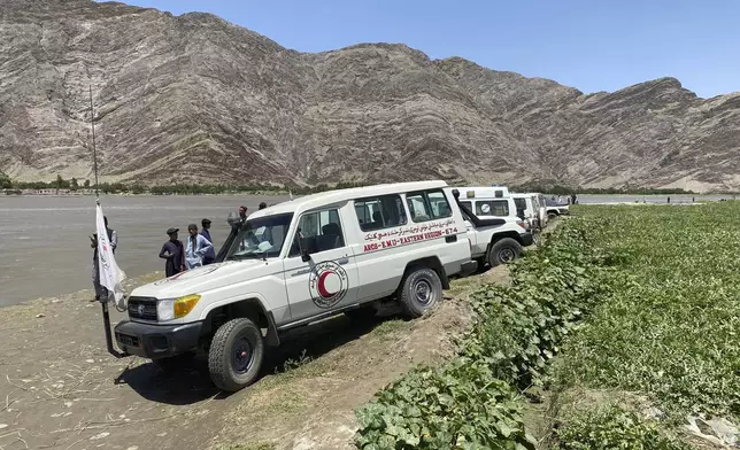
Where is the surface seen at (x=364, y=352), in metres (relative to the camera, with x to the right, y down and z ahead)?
(-0.08, 1.98, 8.24)

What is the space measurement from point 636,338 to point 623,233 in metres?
12.1

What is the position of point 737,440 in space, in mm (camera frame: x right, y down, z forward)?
(3139, 1842, 4562)

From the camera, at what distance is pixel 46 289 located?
16.4 meters

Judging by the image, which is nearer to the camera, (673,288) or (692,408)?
(692,408)

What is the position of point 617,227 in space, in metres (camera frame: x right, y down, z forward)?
(9.34, 0.11, 20.12)

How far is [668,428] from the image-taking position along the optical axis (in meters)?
4.57

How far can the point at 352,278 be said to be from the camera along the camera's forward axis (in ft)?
28.1

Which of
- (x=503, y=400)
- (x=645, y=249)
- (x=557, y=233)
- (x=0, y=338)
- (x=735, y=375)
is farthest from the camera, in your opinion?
(x=557, y=233)

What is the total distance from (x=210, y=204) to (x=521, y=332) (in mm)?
59927

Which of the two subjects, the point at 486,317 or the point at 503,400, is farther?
the point at 486,317

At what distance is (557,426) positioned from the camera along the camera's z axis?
4.98 metres

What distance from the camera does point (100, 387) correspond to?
7930 mm

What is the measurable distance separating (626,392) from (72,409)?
686 cm

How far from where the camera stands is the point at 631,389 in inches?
217

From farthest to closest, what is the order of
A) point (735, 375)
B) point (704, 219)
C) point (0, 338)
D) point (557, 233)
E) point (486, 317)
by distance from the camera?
point (704, 219), point (557, 233), point (0, 338), point (486, 317), point (735, 375)

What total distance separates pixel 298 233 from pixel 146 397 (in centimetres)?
314

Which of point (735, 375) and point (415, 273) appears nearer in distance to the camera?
point (735, 375)

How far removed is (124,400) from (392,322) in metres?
4.45

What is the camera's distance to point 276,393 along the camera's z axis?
6711mm

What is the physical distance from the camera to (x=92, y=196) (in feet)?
243

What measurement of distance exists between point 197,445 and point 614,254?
10.2 meters

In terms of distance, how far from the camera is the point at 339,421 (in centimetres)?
482
